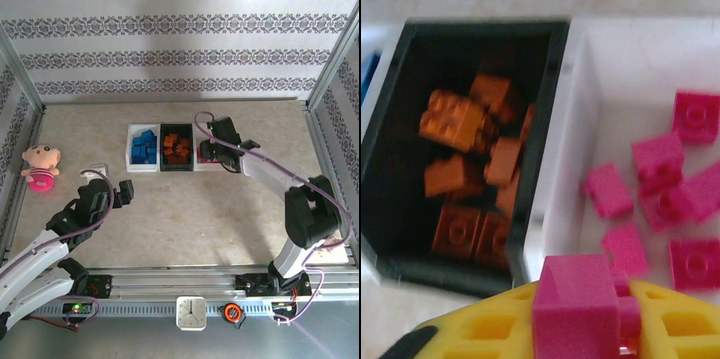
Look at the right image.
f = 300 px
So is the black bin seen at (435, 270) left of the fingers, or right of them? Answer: left
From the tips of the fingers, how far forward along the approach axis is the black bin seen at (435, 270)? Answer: 3.2 in
